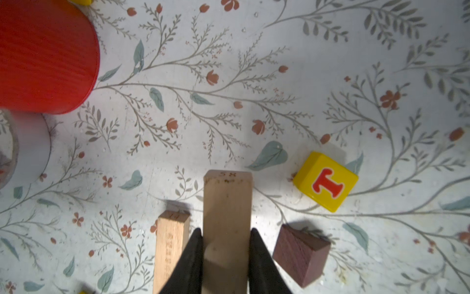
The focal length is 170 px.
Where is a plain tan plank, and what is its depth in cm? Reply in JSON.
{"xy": [227, 186], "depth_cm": 8.1}
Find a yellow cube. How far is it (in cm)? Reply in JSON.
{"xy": [323, 180], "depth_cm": 11.3}
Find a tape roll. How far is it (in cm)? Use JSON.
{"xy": [33, 134], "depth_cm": 16.2}
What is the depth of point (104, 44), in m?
0.158
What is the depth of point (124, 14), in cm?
15.3
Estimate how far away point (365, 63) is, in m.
0.122
